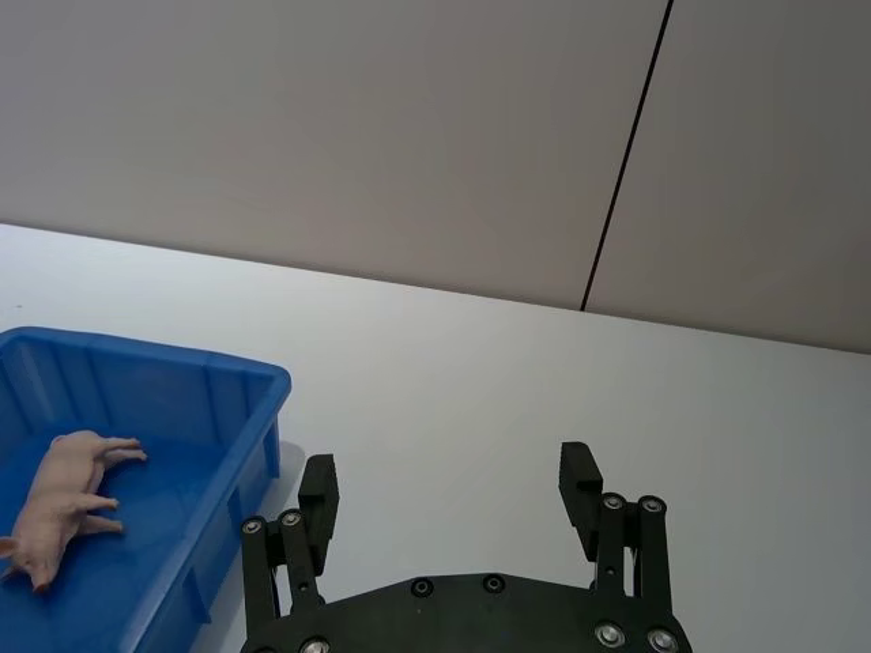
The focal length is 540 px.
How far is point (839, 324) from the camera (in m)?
0.53
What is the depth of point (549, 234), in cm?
52.1
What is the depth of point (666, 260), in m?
0.52
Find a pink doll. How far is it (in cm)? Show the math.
Location: (61, 505)
Endpoints: (33, 588), (112, 437)
Size in pixels = √((112 - 33)² + (588 - 437)²) = 170 px
Actual size ≈ 8.5 cm
Depth = focal length · actual size / size in pixels = 540 · 8.5 / 170 = 27.0 cm
